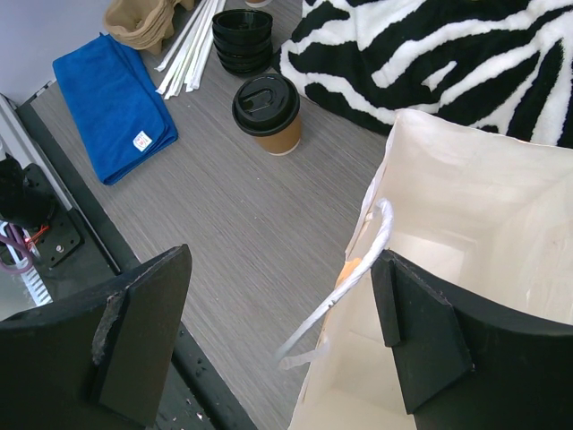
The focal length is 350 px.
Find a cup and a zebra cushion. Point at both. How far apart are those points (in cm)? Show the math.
Cup: at (267, 100), depth ~ 43.6 cm
Zebra cushion: at (484, 64), depth ~ 33.5 cm
Difference in the image plane ~ 21.6 cm
Depth difference = 43.6 - 33.5 = 10.1 cm
Straight-line distance = sqrt(difference in the image plane**2 + depth difference**2) = sqrt(21.6**2 + 10.1**2) = 23.8 cm
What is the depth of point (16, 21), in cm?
63.6
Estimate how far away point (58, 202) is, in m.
0.575
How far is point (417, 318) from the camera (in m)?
0.104
